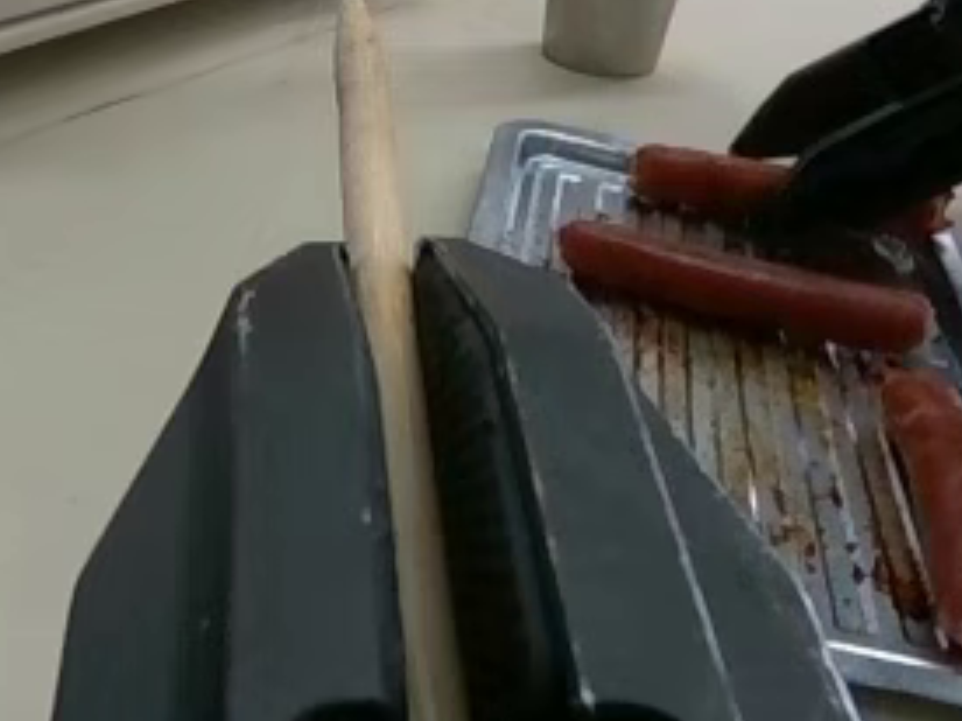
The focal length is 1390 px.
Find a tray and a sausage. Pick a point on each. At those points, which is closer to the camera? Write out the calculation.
Tray: pixel (781, 418), depth ~ 32.0 cm
Sausage: pixel (655, 271), depth ~ 36.3 cm
Depths: 32.0 < 36.3
Answer: tray
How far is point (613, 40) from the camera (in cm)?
55.3
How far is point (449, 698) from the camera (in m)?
0.069
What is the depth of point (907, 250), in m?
0.400
